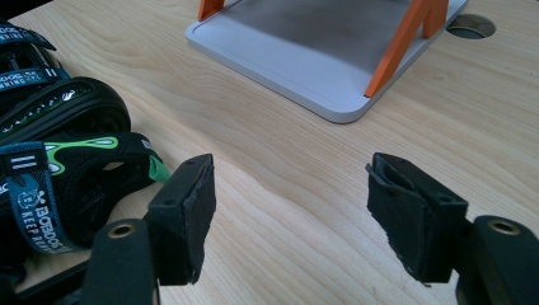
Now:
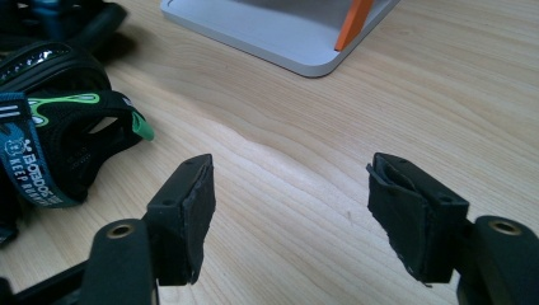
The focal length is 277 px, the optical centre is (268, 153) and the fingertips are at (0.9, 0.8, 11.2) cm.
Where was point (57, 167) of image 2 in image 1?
[69, 217]
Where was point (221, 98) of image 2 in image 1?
[242, 139]
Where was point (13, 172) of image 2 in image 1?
[24, 225]
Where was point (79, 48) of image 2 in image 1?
[102, 86]
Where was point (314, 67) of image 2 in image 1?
[342, 114]
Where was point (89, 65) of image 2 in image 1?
[111, 103]
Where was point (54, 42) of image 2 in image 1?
[77, 80]
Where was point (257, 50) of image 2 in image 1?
[283, 89]
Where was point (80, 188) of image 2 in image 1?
[90, 235]
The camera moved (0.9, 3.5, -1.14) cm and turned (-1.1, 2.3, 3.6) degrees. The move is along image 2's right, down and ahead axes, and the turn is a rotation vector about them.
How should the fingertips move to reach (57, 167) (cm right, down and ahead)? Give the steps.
In image 1: (69, 217)
Lens distortion: small
Without the rotation = (69, 217) rotated by (1.1, -2.3, -3.6) degrees = (57, 226)
Parallax in y = 226 − 167 = 59 px
Pixels from centre = 226 − 153 = 73 px
Depth = (focal length × move down − pixels from centre × move ahead) ÷ parallax = (277 × 3.5 − 73 × (-1.14)) ÷ 59 = (969.5 − (-83.22)) ÷ 59 = 1052.72 ÷ 59 = 17.8 cm
Right of the camera = (x − centre x) × depth ÷ focal length = (57 − 268) × 17.8 ÷ 277 = -13.6 cm
Down from the camera = (y − centre y) × depth ÷ focal length = (167 − 153) × 17.8 ÷ 277 = 0.9 cm
Offset = (right, down, depth) − fingertips = (-13.6, 0.9, 17.8) − (0.9, 0.8, 11.2) = (-14.5, 0.1, 6.6) cm
Would closing now pinch that exact spot? no
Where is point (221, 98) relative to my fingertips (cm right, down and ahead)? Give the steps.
In image 1: (242, 139)
Lens distortion: small
Without the rotation = (242, 139) rotated by (1.1, -2.3, -3.6) degrees = (230, 136)
Parallax in y = 136 − 98 = 38 px
Pixels from centre = 136 − 153 = -17 px
Depth = (focal length × move down − pixels from centre × move ahead) ÷ parallax = (277 × 3.5 − (-17) × (-1.14)) ÷ 38 = (969.5 − 19.38) ÷ 38 = 950.12 ÷ 38 = 25.0 cm
Right of the camera = (x − centre x) × depth ÷ focal length = (221 − 268) × 25.0 ÷ 277 = -4.2 cm
Down from the camera = (y − centre y) × depth ÷ focal length = (98 − 153) × 25.0 ÷ 277 = -5.0 cm
Offset = (right, down, depth) − fingertips = (-4.2, -5.0, 25.0) − (0.9, 0.8, 11.2) = (-5.1, -5.8, 13.8) cm
Would closing now pinch that exact spot? no
